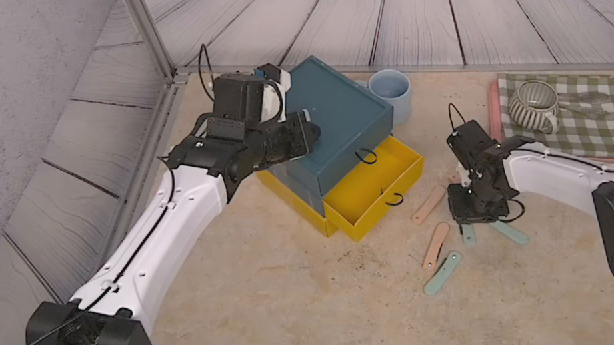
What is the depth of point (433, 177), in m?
1.034
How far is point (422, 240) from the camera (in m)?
0.943
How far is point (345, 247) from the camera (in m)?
0.937
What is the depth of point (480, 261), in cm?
91.8
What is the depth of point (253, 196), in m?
1.012
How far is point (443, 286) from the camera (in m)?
0.884
